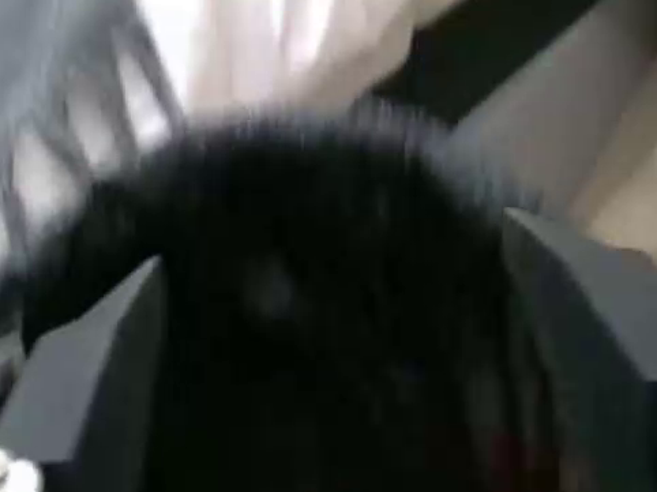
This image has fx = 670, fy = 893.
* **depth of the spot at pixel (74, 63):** 52 cm
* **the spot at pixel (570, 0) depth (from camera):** 93 cm
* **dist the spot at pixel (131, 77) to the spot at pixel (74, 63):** 5 cm
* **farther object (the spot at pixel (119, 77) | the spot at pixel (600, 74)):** the spot at pixel (600, 74)
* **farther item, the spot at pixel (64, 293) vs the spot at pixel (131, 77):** the spot at pixel (131, 77)
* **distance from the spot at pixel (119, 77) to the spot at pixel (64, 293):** 34 cm
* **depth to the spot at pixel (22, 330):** 24 cm
